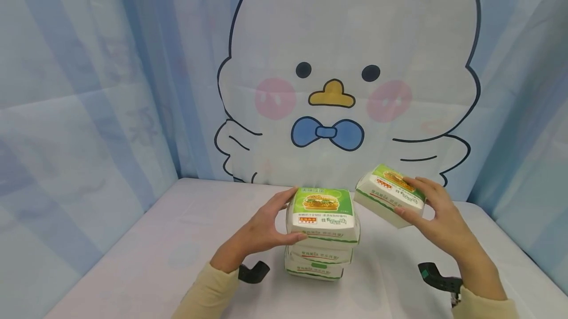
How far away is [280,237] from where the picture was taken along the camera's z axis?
1.177ft

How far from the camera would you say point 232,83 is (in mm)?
596

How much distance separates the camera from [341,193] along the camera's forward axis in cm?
41.0

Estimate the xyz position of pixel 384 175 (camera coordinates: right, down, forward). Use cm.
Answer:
(19.9, 3.0, 42.0)

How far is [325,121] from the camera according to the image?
0.620 m

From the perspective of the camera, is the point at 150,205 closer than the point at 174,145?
Yes

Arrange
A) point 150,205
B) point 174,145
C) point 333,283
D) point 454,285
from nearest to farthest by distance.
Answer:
1. point 454,285
2. point 333,283
3. point 150,205
4. point 174,145

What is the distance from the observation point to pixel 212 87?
564 millimetres

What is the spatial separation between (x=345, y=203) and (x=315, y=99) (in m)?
0.342

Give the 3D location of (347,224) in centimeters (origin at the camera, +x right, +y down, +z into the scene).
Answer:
(10.6, 11.3, 34.7)

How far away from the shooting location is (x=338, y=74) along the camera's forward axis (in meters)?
0.563

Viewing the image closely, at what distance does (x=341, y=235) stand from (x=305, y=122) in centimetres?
37.7

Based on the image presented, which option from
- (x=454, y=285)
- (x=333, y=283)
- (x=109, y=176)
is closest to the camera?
(x=454, y=285)

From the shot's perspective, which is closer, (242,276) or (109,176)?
(242,276)

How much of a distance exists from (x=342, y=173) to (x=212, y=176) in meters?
0.438

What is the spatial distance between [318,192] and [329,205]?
0.149ft

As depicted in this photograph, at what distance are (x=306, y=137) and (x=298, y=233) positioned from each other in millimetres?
353

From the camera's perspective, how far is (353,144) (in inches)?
24.59

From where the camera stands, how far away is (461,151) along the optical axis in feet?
1.927

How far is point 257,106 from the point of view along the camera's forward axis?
1.955ft

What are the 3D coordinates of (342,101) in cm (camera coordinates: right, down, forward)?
(16.2, -18.0, 58.1)

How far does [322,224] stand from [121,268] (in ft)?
1.521
